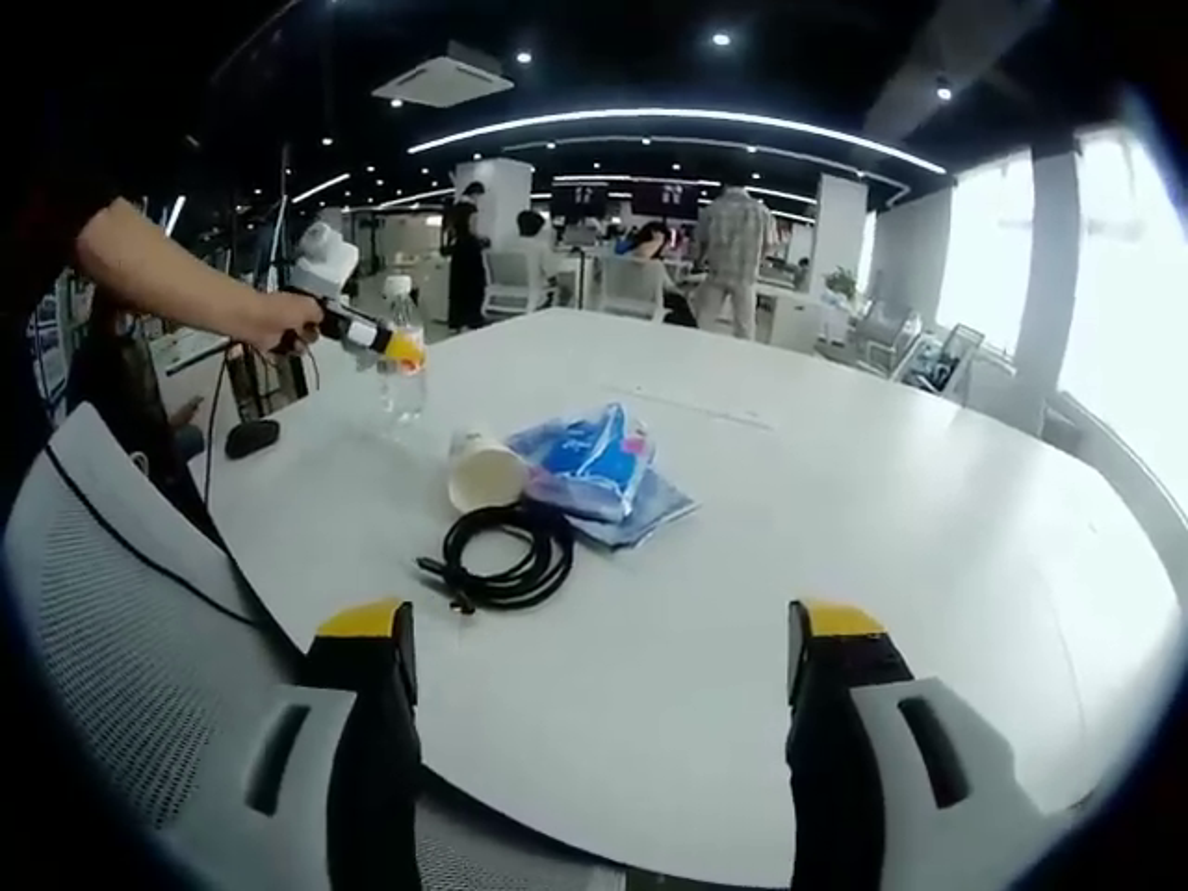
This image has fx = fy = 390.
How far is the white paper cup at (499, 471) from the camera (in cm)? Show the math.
True span ≈ 7.3 cm
Edges: (450, 471), (528, 471)
Span in the image = 528 - 450 = 78 px
Depth = focal length × true span / span in the image = 390 × 7.3 / 78 = 36.5 cm
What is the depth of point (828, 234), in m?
4.256
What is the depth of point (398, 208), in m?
4.624
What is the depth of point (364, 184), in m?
4.565
